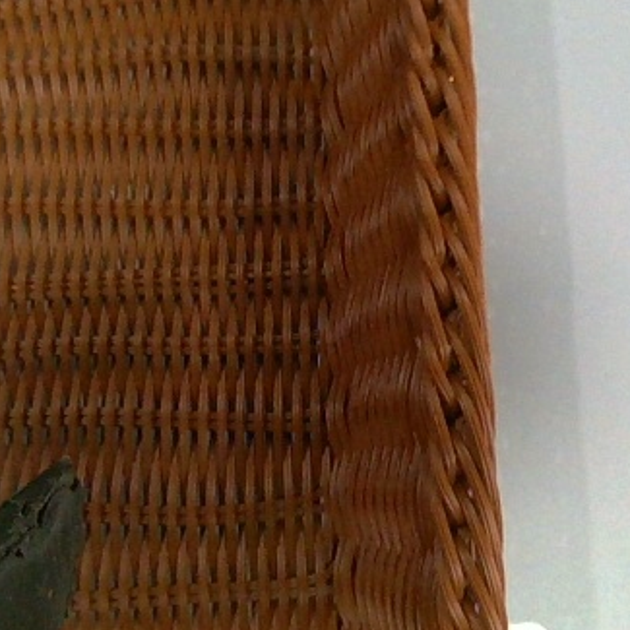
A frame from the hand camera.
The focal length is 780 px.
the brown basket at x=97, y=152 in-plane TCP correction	Left: 7.7 centimetres, then up: 0.0 centimetres.
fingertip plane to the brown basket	13.9 centimetres.
